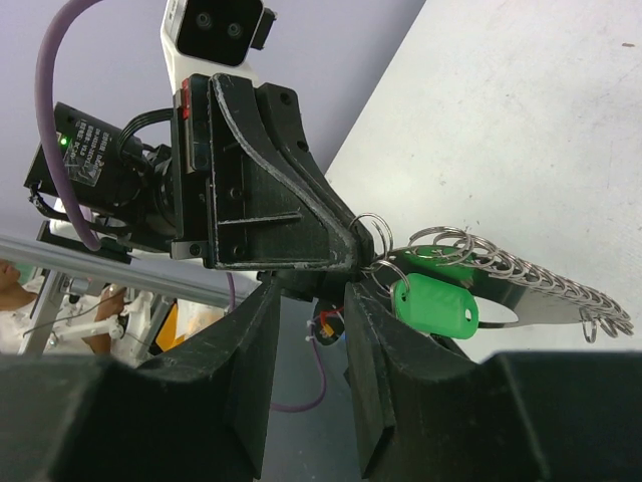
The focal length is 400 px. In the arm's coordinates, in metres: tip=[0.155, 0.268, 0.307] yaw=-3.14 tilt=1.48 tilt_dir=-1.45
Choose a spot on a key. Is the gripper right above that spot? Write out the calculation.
Key: pixel (433, 306)
Where the gripper would land: (627, 388)
Gap right in the image ~ 0.024 m (measured parallel to the ground, though from here the point appears left of the landing spot)
Gap up in the image ~ -0.004 m
Image right, in the arm's axes = (cos(yaw), sin(yaw)) = (cos(-3.14), sin(-3.14)) = (-1.000, -0.002)
Image up, in the arm's axes = (-sin(yaw), cos(yaw)) = (0.002, -1.000)
Move = gap right * image right + gap up * image up = 0.024 * (-1.000, -0.002) + (-0.004) * (0.002, -1.000) = (-0.024, 0.004) m
New position = tip + move = (0.155, 0.268) + (-0.024, 0.004) = (0.131, 0.272) m
Distance to move = sqrt((-0.024)**2 + 0.004**2) = 0.024 m
Lined up (within 0.02 m)? 0.024 >= 0.02, so no
